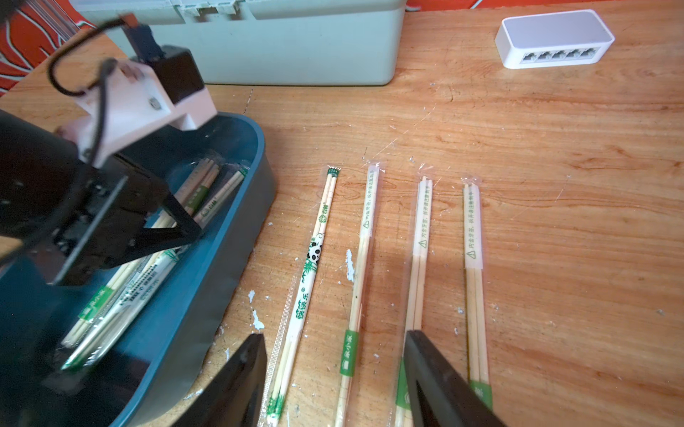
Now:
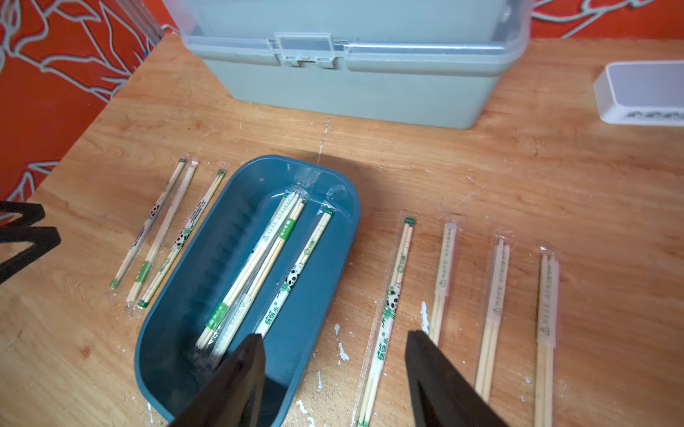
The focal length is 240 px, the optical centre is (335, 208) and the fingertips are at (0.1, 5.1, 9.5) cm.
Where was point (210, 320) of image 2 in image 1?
[85, 309]
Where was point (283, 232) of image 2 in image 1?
[192, 200]
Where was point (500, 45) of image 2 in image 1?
out of view
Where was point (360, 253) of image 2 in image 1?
[280, 211]
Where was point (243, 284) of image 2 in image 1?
[138, 262]
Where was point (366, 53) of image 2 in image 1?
out of view
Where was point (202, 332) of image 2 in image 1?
[73, 326]
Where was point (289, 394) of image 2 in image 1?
[149, 374]
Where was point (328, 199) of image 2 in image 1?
[243, 159]
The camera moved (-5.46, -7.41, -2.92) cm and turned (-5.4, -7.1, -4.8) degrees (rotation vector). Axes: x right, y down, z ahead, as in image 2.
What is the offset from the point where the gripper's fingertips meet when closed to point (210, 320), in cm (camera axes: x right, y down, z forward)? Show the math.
Same point in image 1: (85, 309)
Lens distortion: small
Without the rotation = (85, 309) rotated by (5.4, 7.1, 4.8) degrees = (140, 257)
Parallax in x = 140 - 210 = -70 px
Pixels from centre = 140 - 335 = -195 px
Depth = (focal length * move right - pixels from centre * move ahead) / parallax = (240 * (-5.46) - (-195) * (-2.92)) / (-70) = (-1310.4 - 569.4) / (-70) = -1879.8 / (-70) = 26.9 cm
Right of the camera ~ -14.0 cm
Down from the camera ~ 11.8 cm
From the fingertips = (right, down, depth) - fingertips = (-14.0, 11.8, 26.9) - (0.1, 5.1, 9.5) = (-14.1, 6.7, 17.4) cm
If I closed now, would that point be between the fingertips? no
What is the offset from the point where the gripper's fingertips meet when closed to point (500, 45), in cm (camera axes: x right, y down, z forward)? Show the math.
Same point in image 1: out of view, so can't triangulate
Depth by eye ~ 21.1 cm
Right of the camera ~ 14.6 cm
Down from the camera ~ -13.4 cm
From the fingertips = (right, down, depth) - fingertips = (14.6, -13.4, 21.1) - (0.1, 5.1, 9.5) = (14.5, -18.5, 11.6) cm
If I closed now, would that point be between the fingertips? no
